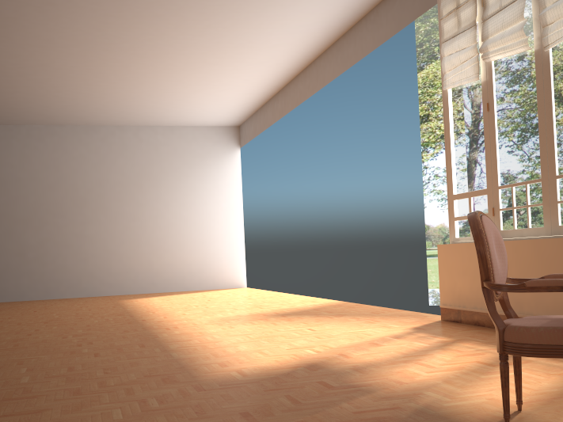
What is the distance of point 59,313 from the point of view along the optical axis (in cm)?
1110

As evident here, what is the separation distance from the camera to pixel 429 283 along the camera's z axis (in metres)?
13.5

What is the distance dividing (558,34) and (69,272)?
13.0 m

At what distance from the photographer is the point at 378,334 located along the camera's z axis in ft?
20.9

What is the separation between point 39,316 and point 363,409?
851cm

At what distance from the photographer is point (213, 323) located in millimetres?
8238

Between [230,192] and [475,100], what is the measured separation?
1088cm

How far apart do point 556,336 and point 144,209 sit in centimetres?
1463

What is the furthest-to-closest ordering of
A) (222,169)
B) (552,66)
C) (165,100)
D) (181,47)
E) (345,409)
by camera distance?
(222,169), (165,100), (181,47), (552,66), (345,409)

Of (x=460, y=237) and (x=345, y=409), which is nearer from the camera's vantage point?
(x=345, y=409)

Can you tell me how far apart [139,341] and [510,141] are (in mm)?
3943

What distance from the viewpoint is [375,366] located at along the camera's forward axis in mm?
4606

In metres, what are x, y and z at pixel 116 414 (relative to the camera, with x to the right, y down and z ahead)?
(-0.84, 1.04, 3.54)

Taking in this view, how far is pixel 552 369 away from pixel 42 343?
194 inches

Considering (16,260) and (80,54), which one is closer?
(80,54)

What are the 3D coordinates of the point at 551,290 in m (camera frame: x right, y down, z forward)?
(1.08, 0.32, 2.79)

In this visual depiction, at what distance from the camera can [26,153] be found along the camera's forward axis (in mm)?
16107

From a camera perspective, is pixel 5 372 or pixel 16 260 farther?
pixel 16 260

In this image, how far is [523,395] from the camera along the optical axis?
352cm

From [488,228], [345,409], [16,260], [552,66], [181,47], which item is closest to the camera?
[488,228]

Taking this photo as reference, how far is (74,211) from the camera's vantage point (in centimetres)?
1630

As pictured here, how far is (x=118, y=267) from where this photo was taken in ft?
54.1

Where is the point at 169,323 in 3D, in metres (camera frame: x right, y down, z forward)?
(-1.37, 1.37, 8.52)
